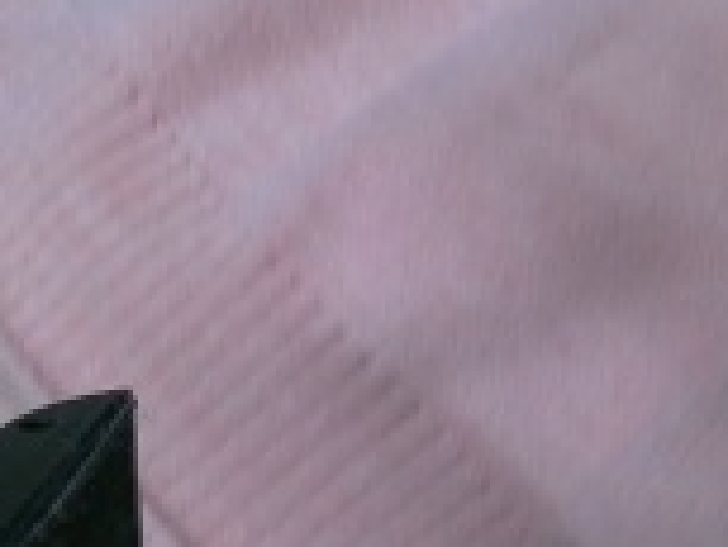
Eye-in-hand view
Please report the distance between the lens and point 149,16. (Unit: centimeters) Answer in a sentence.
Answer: Point 149,16 sits 21.7 cm from the camera.
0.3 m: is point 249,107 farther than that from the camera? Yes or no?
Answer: no
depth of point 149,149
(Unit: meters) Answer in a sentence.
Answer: From where the picture was taken, point 149,149 is about 0.204 m away.
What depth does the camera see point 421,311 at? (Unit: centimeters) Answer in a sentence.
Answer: From the lens, point 421,311 is about 17.9 cm away.
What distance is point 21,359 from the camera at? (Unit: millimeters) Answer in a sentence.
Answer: Relative to the camera, point 21,359 sits at a depth of 193 mm.
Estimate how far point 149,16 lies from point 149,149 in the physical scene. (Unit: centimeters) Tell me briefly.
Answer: Straight-line distance, point 149,149 to point 149,16: 3.1 cm.
